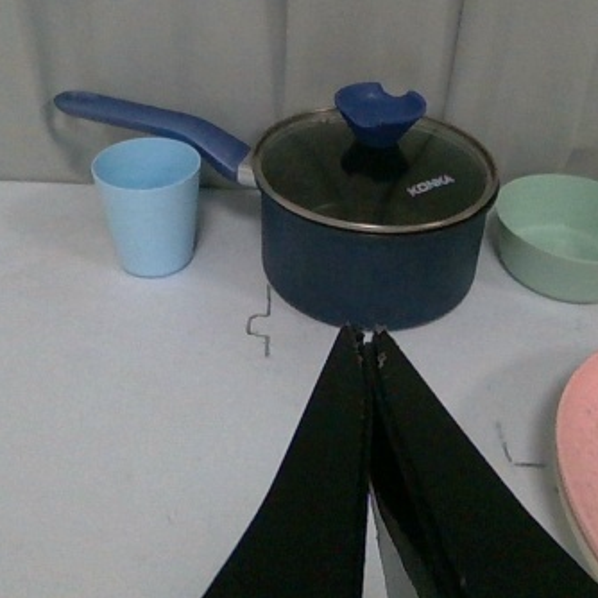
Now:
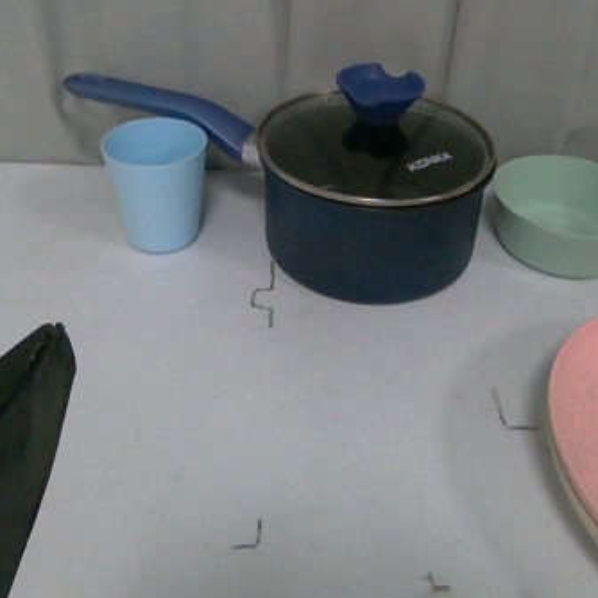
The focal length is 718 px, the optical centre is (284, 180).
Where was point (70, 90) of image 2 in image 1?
[61, 108]
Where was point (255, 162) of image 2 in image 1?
[250, 183]
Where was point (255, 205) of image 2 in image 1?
[251, 225]
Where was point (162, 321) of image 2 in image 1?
[154, 350]
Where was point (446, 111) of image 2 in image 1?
[447, 130]
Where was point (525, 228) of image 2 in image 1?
[528, 251]
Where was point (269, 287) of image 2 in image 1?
[265, 313]
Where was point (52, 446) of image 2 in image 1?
on the gripper
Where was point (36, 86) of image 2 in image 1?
[25, 104]
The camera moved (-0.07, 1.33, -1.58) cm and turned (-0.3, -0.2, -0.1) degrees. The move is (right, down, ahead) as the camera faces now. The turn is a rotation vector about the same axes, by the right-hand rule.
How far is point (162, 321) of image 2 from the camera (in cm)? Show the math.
In image 1: (154, 350)
Lens distortion: small
Corrected for the turn = (154, 350) rotated by (0.3, 0.2, 0.1) degrees = (156, 346)
Shift in y = 346 - 321 = 25 px
Pixels from centre = 346 - 180 = 166 px
Depth = (focal length * move down - pixels from centre * move ahead) / shift = (718 * 1.33 - 166 * (-1.58)) / 25 = (954.94 - (-262.28)) / 25 = 1217.22 / 25 = 48.7 cm
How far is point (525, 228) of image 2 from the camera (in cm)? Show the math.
In image 1: (528, 251)
Lens distortion: small
Corrected for the turn = (528, 251) rotated by (0.3, 0.2, 0.1) degrees = (531, 248)
Shift in y = 248 - 228 = 20 px
Pixels from centre = 248 - 180 = 68 px
Depth = (focal length * move down - pixels from centre * move ahead) / shift = (718 * 1.33 - 68 * (-1.58)) / 20 = (954.94 - (-107.44)) / 20 = 1062.38 / 20 = 53.1 cm
